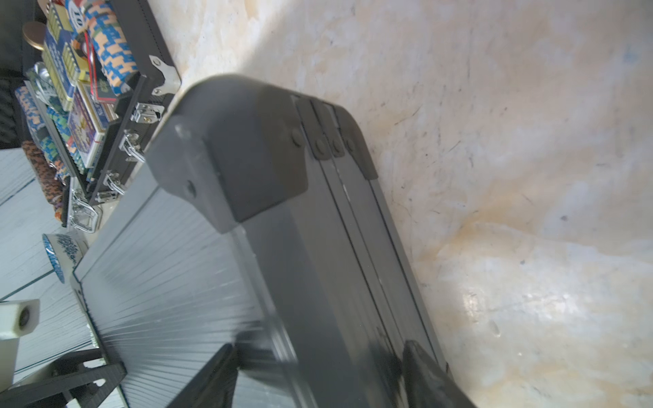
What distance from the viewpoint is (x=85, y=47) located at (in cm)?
23.6

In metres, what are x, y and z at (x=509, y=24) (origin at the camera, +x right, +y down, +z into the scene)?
(0.079, -0.074, 0.097)

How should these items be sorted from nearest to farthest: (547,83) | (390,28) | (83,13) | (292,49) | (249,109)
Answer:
(249,109) → (547,83) → (390,28) → (292,49) → (83,13)

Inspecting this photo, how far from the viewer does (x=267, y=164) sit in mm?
70

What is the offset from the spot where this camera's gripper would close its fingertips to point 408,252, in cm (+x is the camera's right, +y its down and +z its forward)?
(5.2, -2.6, 4.7)

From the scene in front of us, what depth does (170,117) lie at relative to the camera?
7.3 centimetres

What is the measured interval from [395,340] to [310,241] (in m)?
0.059

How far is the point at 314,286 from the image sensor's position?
0.072 m

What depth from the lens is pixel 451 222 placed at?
0.126 meters

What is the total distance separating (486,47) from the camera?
0.336ft

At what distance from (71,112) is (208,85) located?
37.1 cm

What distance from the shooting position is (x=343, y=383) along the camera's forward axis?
0.073 meters

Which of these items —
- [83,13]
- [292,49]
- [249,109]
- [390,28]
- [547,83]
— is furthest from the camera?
[83,13]

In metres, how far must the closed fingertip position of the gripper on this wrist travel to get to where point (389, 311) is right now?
0.030

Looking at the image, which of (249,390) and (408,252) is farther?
(408,252)

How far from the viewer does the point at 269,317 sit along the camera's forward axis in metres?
0.072

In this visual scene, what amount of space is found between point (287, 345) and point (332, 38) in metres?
0.153

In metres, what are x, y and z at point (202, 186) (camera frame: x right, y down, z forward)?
(-0.038, -0.007, 0.071)

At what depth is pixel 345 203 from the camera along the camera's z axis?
0.096 m

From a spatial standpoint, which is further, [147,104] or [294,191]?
[147,104]

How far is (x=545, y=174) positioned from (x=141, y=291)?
0.223 m

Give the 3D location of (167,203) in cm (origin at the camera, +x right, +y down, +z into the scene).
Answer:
(-6.4, -0.3, 9.3)

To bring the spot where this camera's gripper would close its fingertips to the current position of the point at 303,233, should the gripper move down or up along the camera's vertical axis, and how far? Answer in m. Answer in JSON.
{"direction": "up", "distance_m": 0.044}

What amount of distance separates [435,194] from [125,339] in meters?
0.261

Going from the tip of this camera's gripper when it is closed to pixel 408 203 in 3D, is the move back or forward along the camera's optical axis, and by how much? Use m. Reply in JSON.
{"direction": "forward", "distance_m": 0.041}

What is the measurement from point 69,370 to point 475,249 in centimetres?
34.3

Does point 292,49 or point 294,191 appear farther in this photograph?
point 292,49
